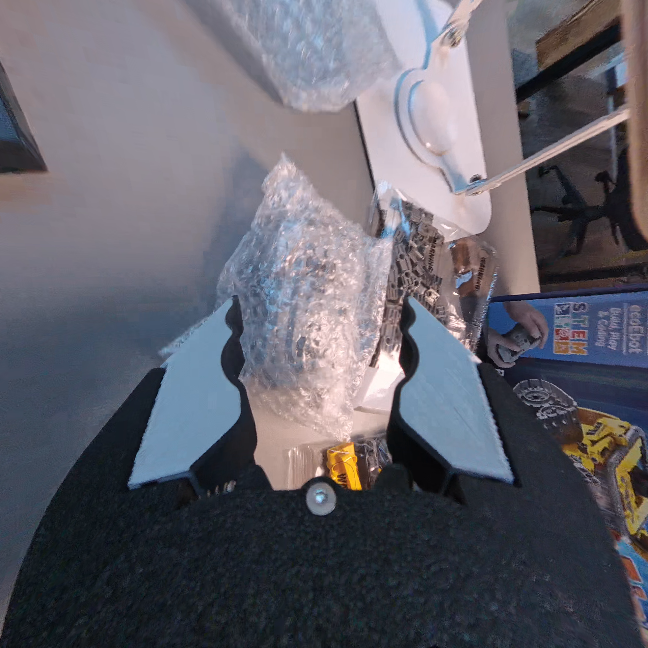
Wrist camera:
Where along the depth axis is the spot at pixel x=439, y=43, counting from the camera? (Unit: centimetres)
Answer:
25.6 cm
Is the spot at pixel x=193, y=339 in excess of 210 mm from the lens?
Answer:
No
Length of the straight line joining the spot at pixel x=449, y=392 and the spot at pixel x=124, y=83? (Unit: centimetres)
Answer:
22.1 cm
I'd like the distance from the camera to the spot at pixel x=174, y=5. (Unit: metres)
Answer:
0.160 m
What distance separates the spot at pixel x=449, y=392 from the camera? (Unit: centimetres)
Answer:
8.0 cm
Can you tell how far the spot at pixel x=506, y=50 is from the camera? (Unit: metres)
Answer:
0.333 m
